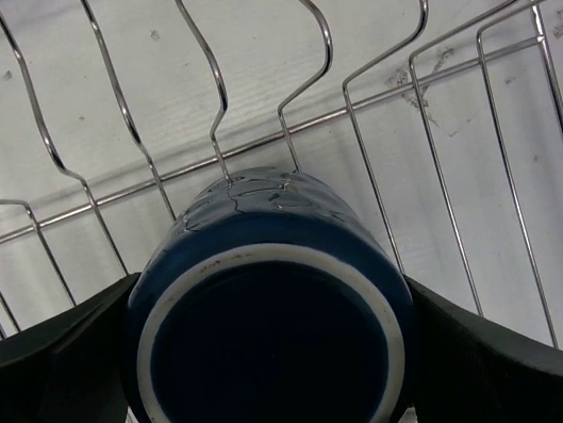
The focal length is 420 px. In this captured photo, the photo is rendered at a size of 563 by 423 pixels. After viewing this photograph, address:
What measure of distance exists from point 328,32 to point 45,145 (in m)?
0.151

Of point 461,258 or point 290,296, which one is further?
point 461,258

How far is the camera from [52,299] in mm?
221

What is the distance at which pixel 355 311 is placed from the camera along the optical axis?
3.92 inches

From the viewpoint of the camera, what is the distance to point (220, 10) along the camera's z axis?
199mm

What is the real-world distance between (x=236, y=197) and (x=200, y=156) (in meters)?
0.092

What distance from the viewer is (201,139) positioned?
20.8cm

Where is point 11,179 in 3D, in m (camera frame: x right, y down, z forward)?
(-0.138, -0.016, 0.209)

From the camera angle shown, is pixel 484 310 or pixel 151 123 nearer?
pixel 151 123

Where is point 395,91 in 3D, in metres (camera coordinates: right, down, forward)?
(0.056, -0.059, 0.208)

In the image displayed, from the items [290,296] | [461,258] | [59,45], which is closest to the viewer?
[290,296]

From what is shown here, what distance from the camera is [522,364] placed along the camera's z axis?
6.6cm

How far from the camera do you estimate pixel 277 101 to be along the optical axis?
0.679 ft

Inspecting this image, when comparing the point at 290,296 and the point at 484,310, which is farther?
the point at 484,310

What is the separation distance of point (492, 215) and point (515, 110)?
54mm

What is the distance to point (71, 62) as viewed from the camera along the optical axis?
0.658 ft

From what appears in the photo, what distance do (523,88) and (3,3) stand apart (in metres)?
0.255

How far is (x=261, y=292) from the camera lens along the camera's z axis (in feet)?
0.319

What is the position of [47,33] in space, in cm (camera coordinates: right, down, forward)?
(-11.2, -8.5, 19.8)

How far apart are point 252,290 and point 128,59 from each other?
15.4cm

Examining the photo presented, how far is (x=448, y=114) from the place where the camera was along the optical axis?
0.212m

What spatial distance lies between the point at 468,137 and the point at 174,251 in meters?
0.172

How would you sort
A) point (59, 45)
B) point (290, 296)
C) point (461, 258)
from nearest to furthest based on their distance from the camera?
point (290, 296) < point (59, 45) < point (461, 258)
